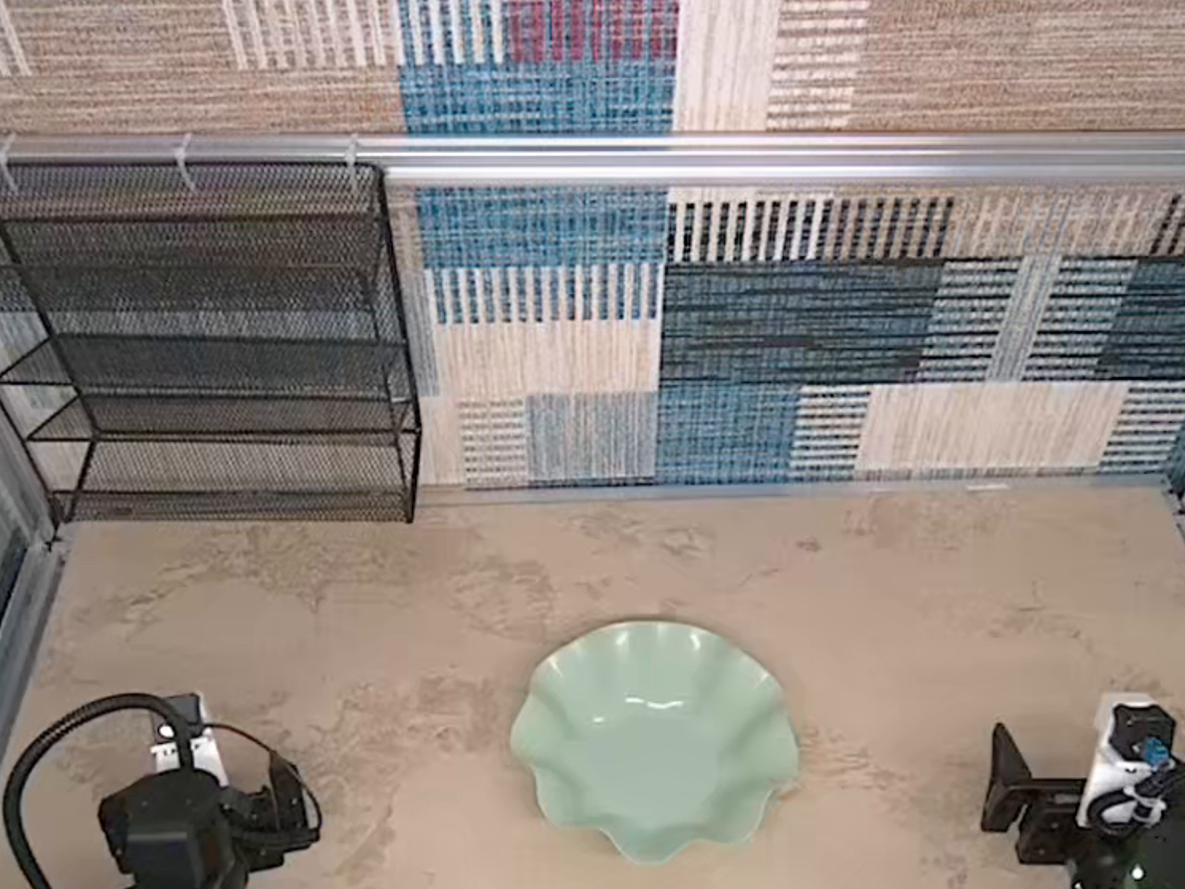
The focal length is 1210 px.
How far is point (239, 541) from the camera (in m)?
1.210
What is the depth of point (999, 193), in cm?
103.3
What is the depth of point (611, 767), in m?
1.006
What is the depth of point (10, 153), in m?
0.935
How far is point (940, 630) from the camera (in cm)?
112.5
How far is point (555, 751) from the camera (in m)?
1.032
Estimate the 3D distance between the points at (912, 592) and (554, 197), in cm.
49.3
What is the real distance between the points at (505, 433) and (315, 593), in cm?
24.8
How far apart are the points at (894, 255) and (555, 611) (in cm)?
44.4
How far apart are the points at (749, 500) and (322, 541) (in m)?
0.443
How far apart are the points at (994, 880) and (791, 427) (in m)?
0.491
